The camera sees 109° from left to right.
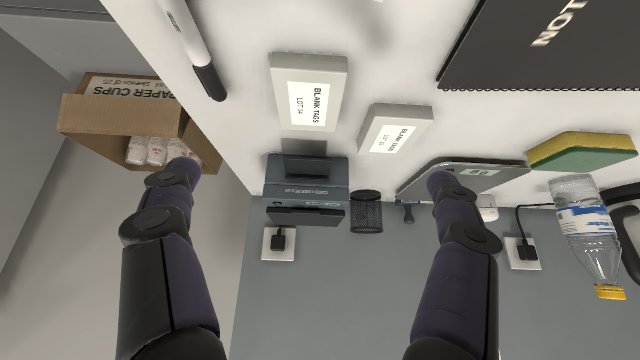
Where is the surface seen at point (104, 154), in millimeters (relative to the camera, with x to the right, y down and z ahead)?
(-589, -70, 632)

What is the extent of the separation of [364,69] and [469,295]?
0.215m

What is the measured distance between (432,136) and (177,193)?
13.13 inches

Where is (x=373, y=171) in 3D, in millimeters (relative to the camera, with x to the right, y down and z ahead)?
(108, -17, 465)

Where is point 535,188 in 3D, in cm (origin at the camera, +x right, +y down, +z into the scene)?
(49.1, 1.9, 52.6)

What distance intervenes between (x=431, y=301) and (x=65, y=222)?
126.4 centimetres

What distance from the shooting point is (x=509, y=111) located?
27.8cm

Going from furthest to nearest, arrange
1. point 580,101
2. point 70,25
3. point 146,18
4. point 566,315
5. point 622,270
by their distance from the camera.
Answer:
point 622,270 > point 566,315 > point 70,25 > point 580,101 > point 146,18

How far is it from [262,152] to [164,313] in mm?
364

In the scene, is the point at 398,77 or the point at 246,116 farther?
the point at 246,116

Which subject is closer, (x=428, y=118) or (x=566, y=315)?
(x=428, y=118)

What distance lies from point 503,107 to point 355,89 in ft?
0.586

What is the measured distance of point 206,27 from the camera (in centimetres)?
19.1

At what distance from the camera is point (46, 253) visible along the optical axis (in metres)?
0.819

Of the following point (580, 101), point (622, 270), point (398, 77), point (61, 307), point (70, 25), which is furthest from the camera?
point (61, 307)

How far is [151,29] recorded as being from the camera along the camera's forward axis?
0.638 feet

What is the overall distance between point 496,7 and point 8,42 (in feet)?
4.299

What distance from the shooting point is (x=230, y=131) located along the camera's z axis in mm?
341

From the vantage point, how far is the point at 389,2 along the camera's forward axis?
16.9 cm

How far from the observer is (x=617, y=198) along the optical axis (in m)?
0.500

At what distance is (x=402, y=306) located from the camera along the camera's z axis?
57.5 centimetres

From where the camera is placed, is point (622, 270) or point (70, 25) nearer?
point (70, 25)

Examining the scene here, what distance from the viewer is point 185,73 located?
0.784ft
